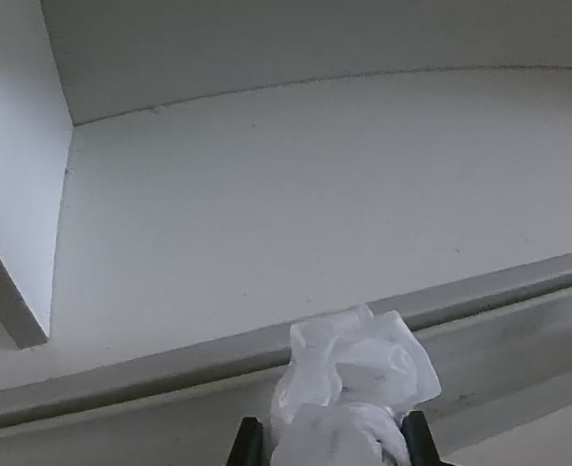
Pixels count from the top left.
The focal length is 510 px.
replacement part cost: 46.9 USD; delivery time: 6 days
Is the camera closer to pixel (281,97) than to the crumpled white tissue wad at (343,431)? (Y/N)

N

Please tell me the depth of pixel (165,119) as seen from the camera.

23.3 centimetres

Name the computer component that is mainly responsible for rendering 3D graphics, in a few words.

The graphics processing unit (GPU)

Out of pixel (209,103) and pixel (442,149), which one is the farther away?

pixel (209,103)

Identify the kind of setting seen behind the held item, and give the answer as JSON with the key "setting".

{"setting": "an empty, pale shelf or cabinet-like compartment"}

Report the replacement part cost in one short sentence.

The replacement part costs 46.9 USD.

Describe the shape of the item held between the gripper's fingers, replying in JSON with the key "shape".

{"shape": "irregular and crumpled"}

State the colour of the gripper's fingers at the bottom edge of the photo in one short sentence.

The gripper's fingers are black.

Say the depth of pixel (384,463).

9.1 centimetres

